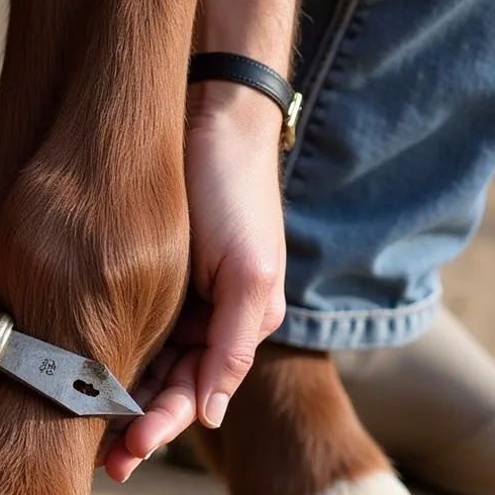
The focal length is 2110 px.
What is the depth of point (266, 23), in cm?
115.3
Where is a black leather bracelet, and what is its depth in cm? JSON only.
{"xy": [251, 81], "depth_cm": 114.2}
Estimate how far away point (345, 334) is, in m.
1.324
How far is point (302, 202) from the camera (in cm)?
131.9
